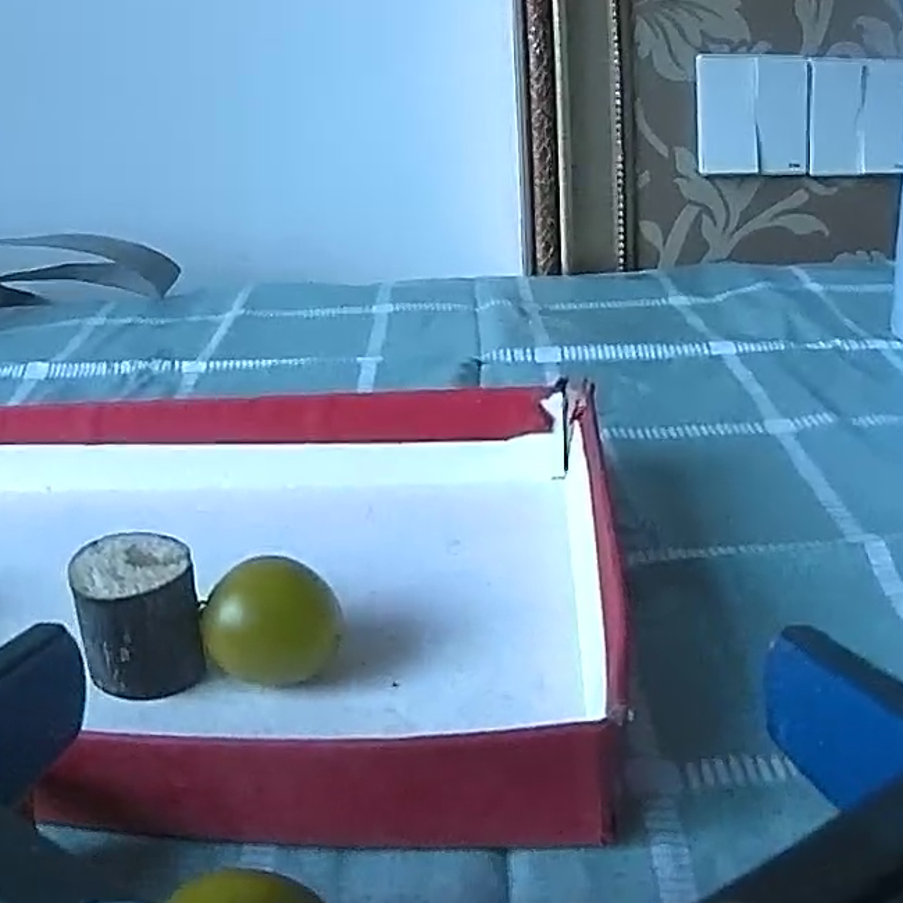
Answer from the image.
Am I right that the green tomato @ [270, 616] is wider than 9 cm?
Answer:
No.
How far off is the red-walled tray @ [332, 767] from whoever took this picture? No need to be exact. Tell me briefly.
Answer:
Its depth is about 20 cm.
Which is the more faraway one, the yellow-green fruit @ [278, 892] or the green tomato @ [270, 616]? Tell me briefly.
Answer:
The farther one is the green tomato.
Any idea how far the red-walled tray @ [332, 767] is from the green tomato @ [270, 616]? No need to be exact. Tell me briefly.
Answer:
Straight line: 6 cm.
